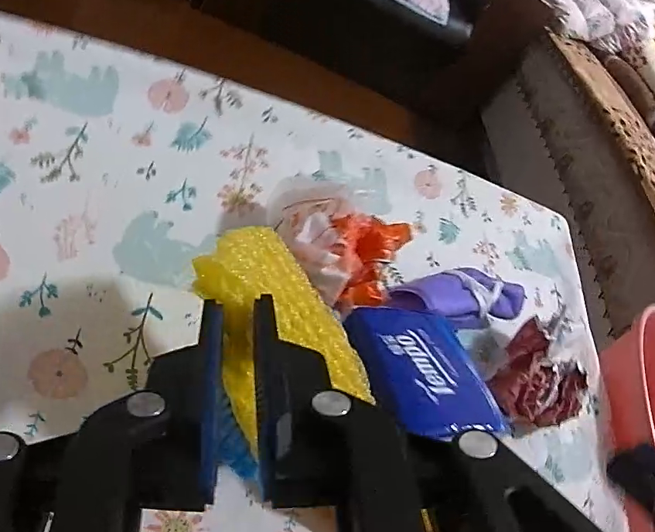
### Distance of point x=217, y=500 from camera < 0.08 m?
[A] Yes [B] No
B

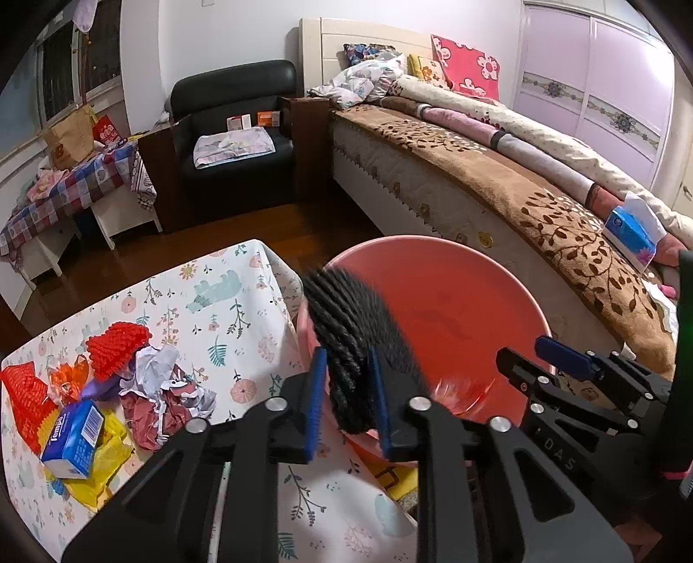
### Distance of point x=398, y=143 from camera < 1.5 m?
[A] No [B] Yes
B

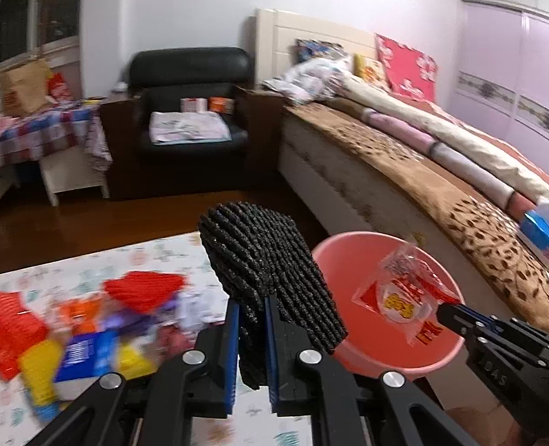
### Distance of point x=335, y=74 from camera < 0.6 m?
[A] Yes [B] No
B

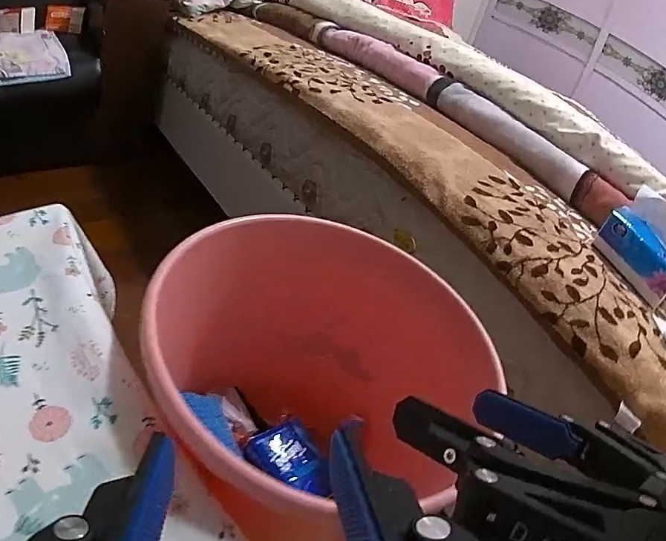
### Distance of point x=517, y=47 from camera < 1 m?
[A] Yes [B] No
B

